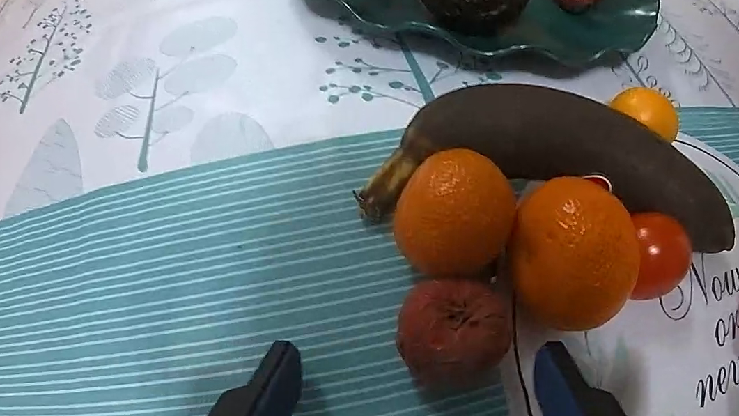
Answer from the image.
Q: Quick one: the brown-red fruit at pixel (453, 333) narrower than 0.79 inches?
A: No
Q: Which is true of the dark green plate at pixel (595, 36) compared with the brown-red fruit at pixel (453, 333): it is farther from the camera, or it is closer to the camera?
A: farther
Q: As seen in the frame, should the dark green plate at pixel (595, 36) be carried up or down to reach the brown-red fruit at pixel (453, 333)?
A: down
